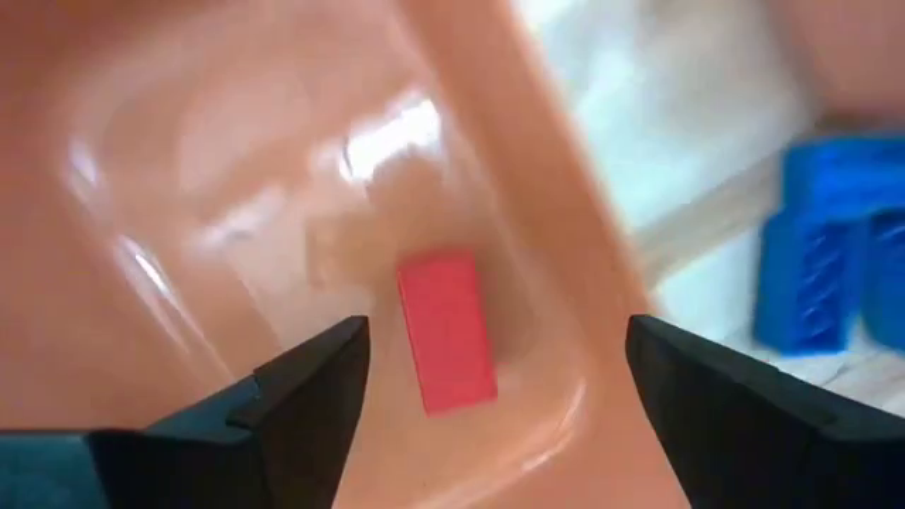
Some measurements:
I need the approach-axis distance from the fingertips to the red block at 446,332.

62mm

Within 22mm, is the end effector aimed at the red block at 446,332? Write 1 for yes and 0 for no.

0

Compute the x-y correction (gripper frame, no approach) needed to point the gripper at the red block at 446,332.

left: 14mm; down: 33mm

